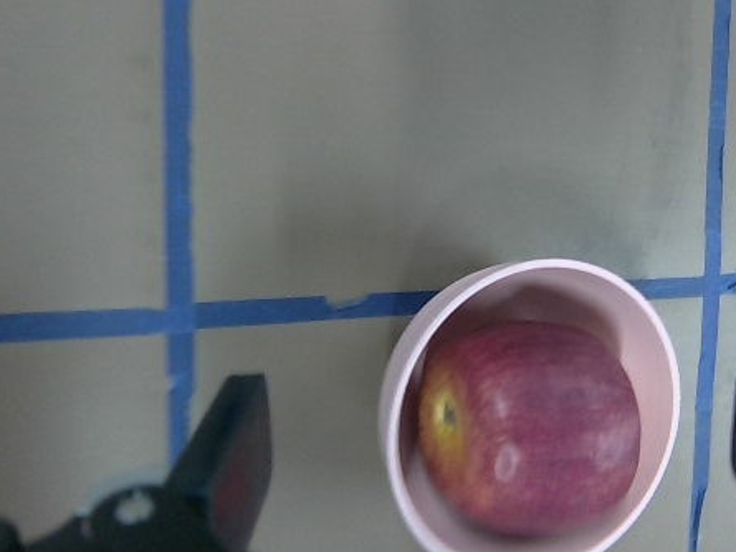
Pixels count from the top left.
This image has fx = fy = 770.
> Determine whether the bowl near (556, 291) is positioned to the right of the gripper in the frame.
yep
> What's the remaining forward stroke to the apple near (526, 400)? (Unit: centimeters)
Something like 9.7 cm.
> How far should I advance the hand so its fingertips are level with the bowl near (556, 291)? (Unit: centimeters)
About 14.6 cm, forward only.
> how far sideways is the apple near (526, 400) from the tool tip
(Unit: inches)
It comes to 0.6 in to the right.
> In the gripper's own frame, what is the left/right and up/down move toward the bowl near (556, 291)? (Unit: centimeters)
You'd move 3.0 cm to the right and 2.5 cm down.
